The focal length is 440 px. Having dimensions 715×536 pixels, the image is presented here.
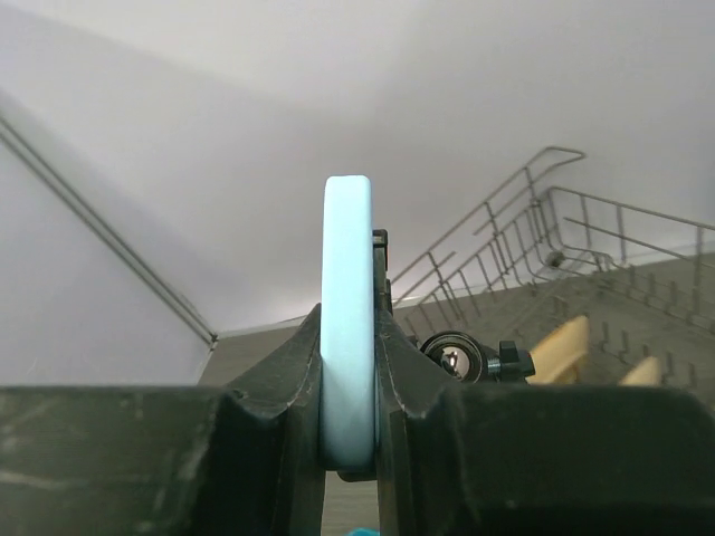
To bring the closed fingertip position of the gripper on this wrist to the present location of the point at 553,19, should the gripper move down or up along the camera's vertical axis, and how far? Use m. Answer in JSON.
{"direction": "up", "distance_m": 0.335}

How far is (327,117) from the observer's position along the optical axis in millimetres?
699

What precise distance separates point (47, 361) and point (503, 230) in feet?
2.839

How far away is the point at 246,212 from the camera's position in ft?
2.839

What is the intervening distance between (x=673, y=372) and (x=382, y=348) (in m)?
0.657

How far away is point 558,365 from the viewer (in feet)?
1.532

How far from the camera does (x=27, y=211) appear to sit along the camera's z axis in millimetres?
822

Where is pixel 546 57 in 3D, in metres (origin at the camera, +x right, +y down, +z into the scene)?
(0.253, -0.284, 0.586)

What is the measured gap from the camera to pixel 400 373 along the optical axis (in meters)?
0.088

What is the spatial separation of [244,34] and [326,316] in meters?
0.658

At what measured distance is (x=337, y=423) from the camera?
0.294 ft

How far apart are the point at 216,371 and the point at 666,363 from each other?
87.8 centimetres

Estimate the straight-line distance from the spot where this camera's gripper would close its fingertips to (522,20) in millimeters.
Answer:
573

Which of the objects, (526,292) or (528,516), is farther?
(526,292)

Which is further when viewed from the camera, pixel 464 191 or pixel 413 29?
pixel 464 191

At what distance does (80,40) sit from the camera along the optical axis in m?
0.679

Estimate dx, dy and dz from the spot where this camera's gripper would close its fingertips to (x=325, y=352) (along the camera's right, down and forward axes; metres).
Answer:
(-0.005, 0.002, -0.046)

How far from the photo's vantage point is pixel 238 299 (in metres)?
1.064

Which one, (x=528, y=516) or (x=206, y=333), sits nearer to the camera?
(x=528, y=516)

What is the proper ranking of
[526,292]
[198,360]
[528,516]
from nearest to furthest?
[528,516], [526,292], [198,360]

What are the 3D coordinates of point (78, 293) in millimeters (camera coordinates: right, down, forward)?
(-571, 52, 883)

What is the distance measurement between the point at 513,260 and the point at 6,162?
96.9cm

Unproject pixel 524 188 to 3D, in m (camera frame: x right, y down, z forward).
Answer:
(0.275, -0.132, 0.726)

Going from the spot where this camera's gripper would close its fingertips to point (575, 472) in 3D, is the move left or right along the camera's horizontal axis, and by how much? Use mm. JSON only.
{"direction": "right", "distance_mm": 18}

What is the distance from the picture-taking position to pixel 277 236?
895mm

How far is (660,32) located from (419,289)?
0.568 metres

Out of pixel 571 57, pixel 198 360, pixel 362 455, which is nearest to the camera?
pixel 362 455
